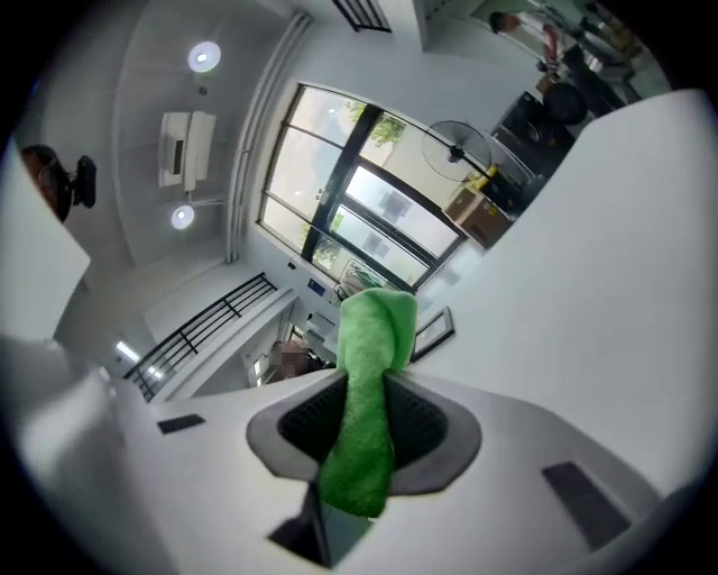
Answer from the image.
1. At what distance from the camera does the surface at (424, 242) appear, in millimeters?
2995 mm
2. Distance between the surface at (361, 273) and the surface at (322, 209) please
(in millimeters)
1598 mm
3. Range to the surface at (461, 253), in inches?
102 in
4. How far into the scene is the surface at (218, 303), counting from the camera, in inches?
129 in
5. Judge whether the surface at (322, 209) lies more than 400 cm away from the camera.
no
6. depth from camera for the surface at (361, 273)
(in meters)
3.15 m
